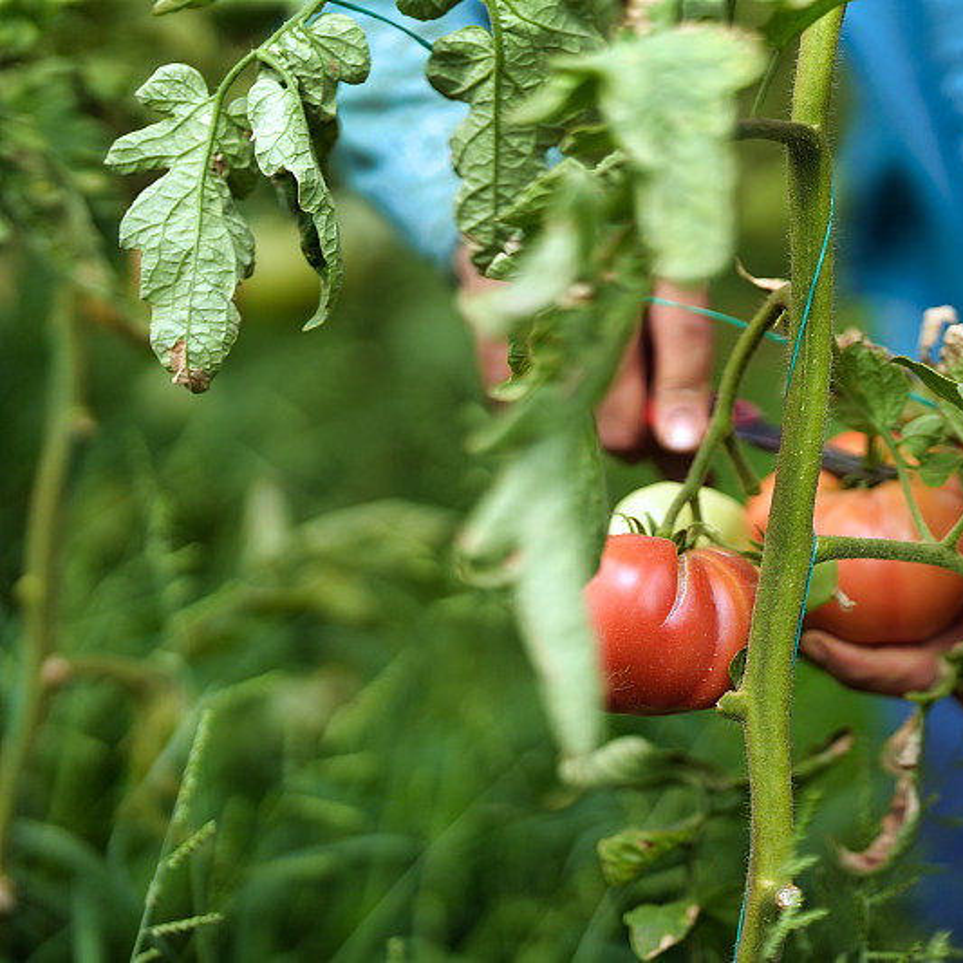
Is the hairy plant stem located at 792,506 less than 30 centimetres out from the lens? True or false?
False
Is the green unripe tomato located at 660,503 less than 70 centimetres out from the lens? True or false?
False
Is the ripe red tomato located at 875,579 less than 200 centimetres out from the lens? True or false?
True
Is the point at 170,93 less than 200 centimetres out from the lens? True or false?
True
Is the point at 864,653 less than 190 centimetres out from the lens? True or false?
True
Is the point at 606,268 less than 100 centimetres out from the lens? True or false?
True
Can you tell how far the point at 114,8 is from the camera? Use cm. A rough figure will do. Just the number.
117
